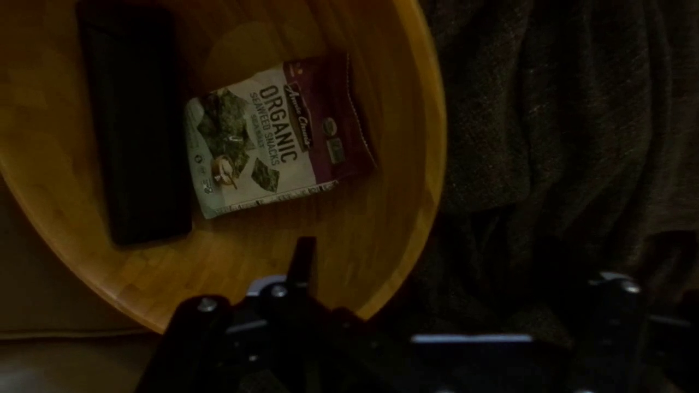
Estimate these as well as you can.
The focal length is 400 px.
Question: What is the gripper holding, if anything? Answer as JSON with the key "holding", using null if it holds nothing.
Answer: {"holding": null}

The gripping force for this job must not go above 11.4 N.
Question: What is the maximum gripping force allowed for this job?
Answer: The maximum gripping force allowed is 11.4 N.

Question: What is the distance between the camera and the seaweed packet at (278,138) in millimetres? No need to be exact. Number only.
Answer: 279

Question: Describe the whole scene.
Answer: A round wooden bowl holds a packet of organic seaweed snacks and a long black object that looks like a case. Dark, rumpled fabric lies to the right of the bowl, and the black parts of a gripper show along the bottom. The lighting is dim.

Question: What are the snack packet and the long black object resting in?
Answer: They are resting in a round wooden bowl.

